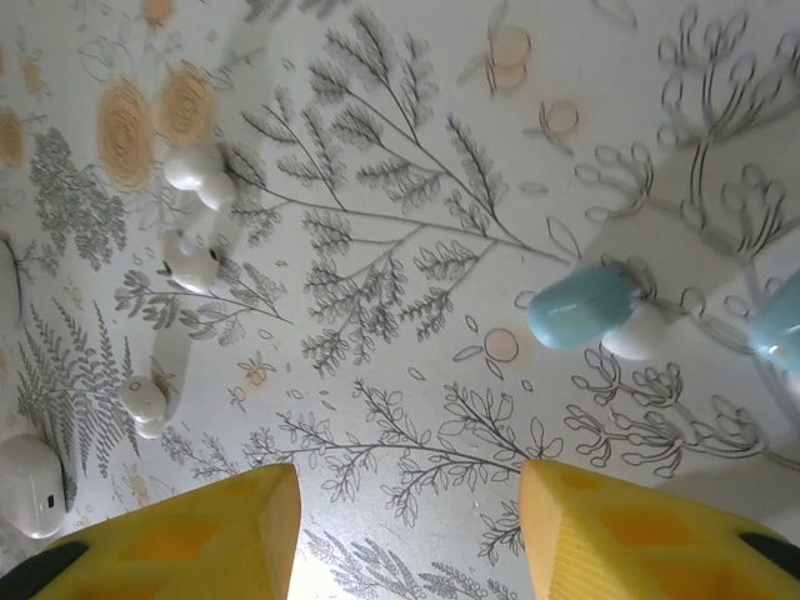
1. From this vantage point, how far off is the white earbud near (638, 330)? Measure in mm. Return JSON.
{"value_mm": 106}
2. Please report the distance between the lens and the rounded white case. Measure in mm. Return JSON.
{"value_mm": 276}
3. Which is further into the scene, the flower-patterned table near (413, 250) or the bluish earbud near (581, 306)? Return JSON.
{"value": "flower-patterned table"}
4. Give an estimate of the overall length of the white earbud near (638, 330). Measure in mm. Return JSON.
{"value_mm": 13}
